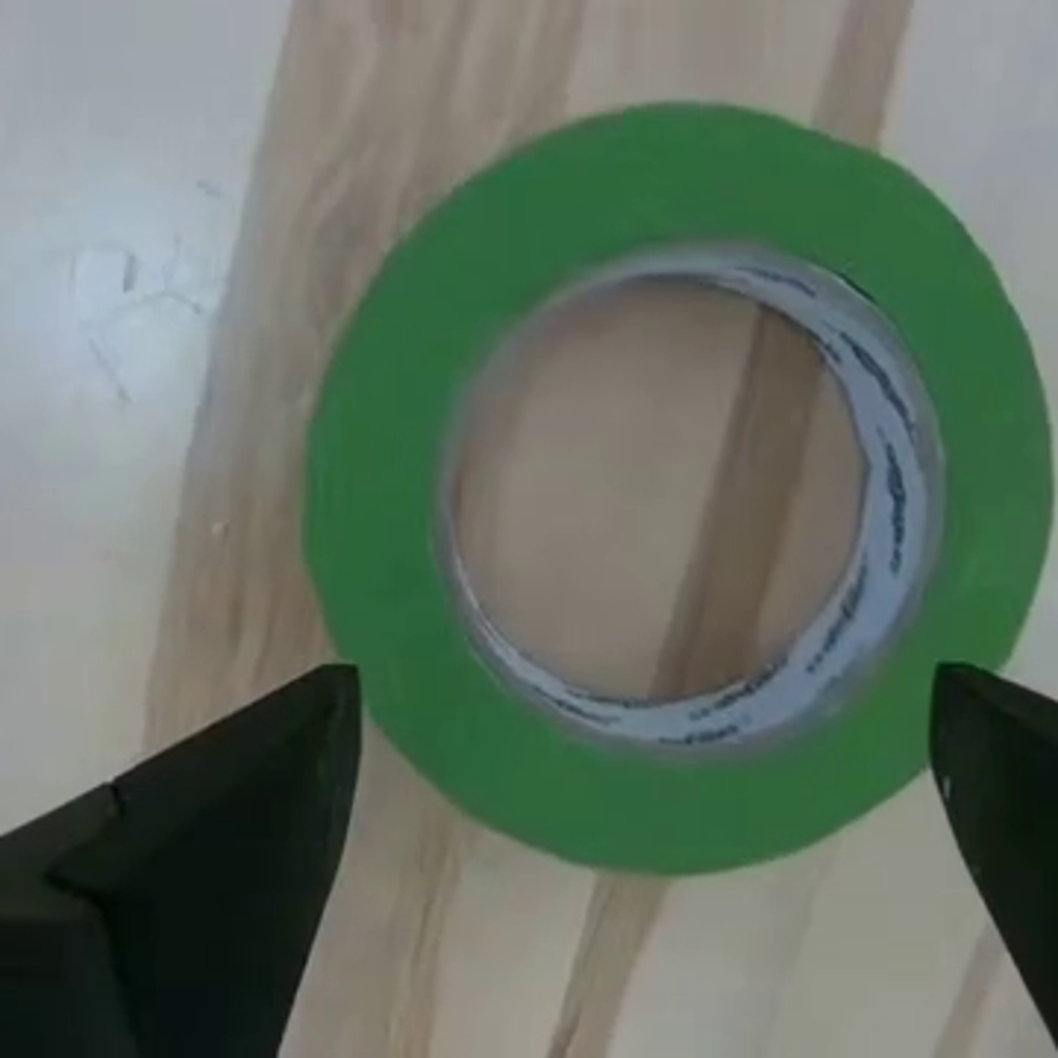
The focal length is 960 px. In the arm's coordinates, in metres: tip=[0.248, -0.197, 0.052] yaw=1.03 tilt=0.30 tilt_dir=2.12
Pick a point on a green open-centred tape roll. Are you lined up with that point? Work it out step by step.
Green open-centred tape roll: at (665, 192)
Going straight down, the gripper lands at: (574, 616)
Error right in the picture ~ 0.014 m
Error up in the picture ~ 0.072 m
Picture right, in the arm's axes = (cos(yaw), sin(yaw)) = (cos(1.03), sin(1.03)) = (0.515, 0.857)
Picture up, in the arm's axes = (-sin(yaw), cos(yaw)) = (-0.857, 0.515)
Move = error right * picture right + error up * picture up = 0.014 * (0.515, 0.857) + 0.072 * (-0.857, 0.515) = (-0.054, 0.049) m
New position = tip + move = (0.248, -0.197) + (-0.054, 0.049) = (0.194, -0.148) m
Distance to move = sqrt((-0.054)**2 + 0.049**2) = 0.073 m
Lined up (within 0.02 m)? 0.073 >= 0.02, so no
